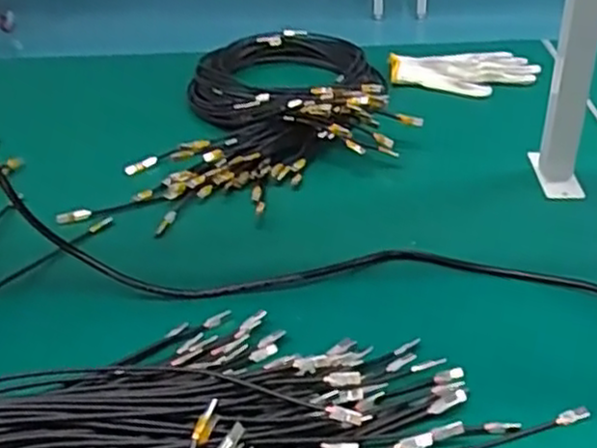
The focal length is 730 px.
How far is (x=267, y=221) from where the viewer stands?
0.739 meters

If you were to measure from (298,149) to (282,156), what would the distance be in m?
0.023

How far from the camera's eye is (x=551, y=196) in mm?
745

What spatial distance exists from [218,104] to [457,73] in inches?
13.00

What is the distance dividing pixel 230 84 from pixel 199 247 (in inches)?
14.04

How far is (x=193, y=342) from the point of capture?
57.5 centimetres

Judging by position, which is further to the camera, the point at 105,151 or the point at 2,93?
the point at 105,151

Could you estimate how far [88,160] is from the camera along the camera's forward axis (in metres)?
1.073

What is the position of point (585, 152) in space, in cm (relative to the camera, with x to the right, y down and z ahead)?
(31.9, -8.1, 79.5)

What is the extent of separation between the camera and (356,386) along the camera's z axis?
49.4cm

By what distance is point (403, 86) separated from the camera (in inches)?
39.03

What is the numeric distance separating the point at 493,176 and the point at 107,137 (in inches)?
22.86

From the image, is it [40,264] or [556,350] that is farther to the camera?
[40,264]

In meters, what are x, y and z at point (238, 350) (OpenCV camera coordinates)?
(-0.046, 0.097, 0.563)

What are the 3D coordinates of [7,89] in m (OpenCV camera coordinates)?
(-0.345, -0.159, 0.919)

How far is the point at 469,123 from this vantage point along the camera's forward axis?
2.889ft

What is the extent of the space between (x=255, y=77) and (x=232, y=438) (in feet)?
2.382

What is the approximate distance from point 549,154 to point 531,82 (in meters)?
0.265

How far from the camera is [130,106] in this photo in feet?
3.690

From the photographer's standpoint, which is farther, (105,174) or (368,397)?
(105,174)

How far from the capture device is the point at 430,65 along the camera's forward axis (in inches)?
41.04

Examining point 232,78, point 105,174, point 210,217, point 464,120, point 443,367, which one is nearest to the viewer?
point 443,367

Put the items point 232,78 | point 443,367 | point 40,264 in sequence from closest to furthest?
point 443,367 < point 40,264 < point 232,78
